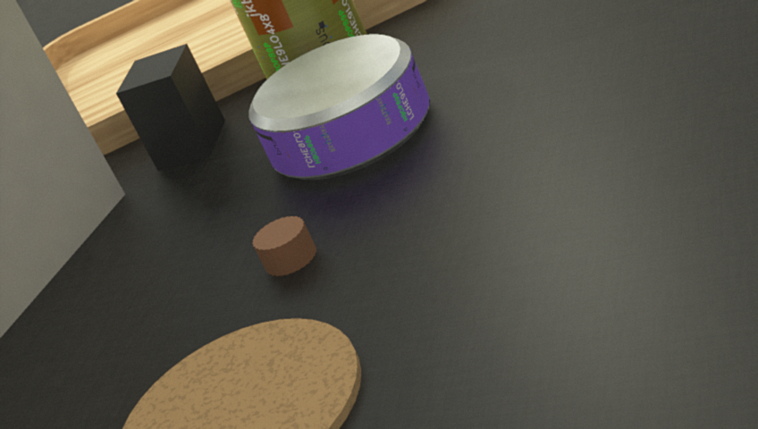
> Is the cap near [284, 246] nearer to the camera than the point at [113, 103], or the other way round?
cap near [284, 246]
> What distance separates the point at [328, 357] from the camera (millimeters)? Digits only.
465
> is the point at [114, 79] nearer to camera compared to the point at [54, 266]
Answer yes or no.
No
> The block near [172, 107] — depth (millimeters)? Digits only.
655
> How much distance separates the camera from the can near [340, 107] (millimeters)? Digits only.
573
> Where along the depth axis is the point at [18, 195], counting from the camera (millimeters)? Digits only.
602
